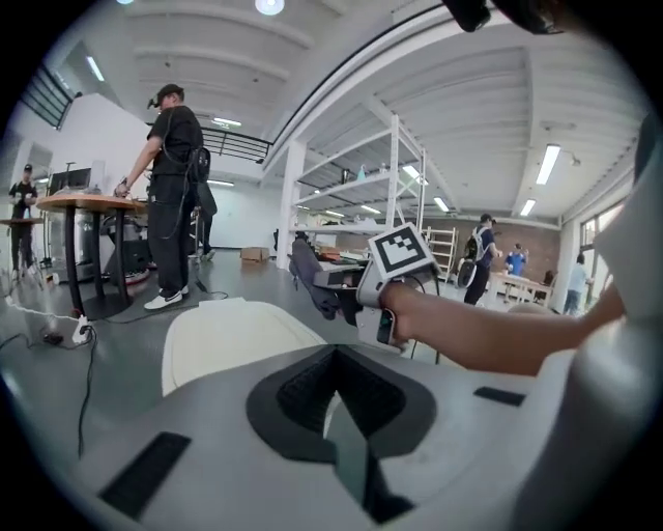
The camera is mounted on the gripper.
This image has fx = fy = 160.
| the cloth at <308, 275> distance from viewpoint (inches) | 11 |
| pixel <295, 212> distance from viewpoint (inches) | 103 |
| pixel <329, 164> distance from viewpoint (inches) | 70 |
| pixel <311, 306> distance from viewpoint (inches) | 52 |
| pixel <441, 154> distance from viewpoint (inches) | 94 |
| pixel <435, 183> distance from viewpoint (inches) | 138 |
